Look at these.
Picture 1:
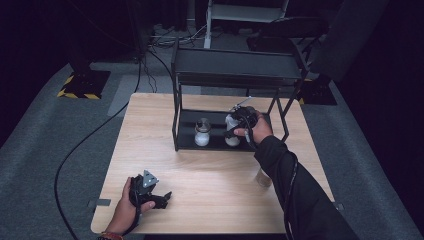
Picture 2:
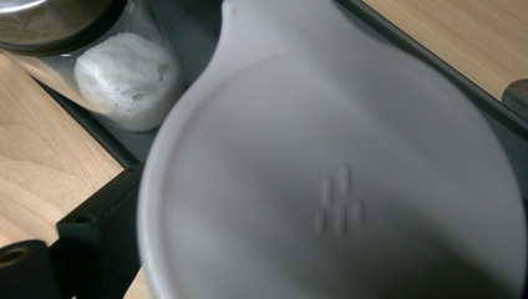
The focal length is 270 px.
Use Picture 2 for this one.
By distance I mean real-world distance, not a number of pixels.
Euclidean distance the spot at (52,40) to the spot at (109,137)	0.125 m.
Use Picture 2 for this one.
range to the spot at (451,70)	0.243 m.
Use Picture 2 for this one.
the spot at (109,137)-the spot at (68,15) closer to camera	The spot at (68,15).
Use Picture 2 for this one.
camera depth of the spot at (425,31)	0.251 m.
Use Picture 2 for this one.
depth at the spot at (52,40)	0.105 m.
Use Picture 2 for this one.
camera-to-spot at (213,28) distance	0.245 m.
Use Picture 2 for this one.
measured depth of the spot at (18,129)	0.222 m.
